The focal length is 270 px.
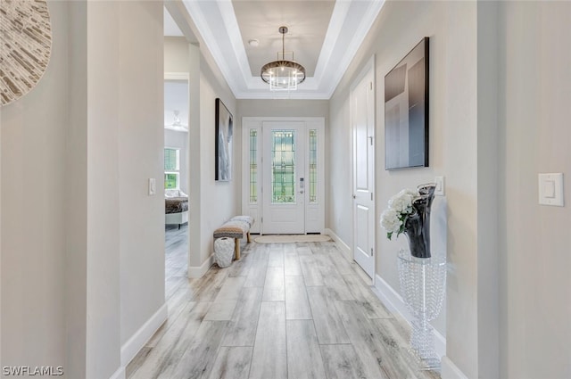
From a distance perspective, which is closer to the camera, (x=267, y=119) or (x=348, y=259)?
(x=348, y=259)

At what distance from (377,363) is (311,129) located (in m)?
4.54

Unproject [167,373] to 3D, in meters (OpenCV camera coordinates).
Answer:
(-0.69, 1.07, 1.55)

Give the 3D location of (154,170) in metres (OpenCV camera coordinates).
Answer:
(-1.00, -0.14, 2.03)

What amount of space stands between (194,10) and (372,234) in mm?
3022

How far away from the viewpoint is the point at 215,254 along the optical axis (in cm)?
356

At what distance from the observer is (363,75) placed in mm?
3203

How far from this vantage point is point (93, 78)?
4.04ft

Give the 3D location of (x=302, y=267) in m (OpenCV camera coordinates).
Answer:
(0.23, 1.02, 3.46)

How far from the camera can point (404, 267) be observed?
5.58 feet

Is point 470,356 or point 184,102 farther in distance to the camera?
point 184,102

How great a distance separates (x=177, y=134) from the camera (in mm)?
9188

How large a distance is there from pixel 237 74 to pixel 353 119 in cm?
223

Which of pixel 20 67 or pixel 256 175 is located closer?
pixel 20 67

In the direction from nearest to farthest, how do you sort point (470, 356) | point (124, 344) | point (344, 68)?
point (470, 356) → point (124, 344) → point (344, 68)

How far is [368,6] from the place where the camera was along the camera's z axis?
8.95 ft

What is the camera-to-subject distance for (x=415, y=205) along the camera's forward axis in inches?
63.6

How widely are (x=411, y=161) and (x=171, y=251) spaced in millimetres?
3927

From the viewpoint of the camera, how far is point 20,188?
1.04 m

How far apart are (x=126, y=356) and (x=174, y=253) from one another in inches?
108

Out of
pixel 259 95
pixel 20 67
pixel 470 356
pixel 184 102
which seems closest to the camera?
pixel 20 67

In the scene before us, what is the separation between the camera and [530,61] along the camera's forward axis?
3.73 feet

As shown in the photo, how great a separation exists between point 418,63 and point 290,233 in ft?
13.6
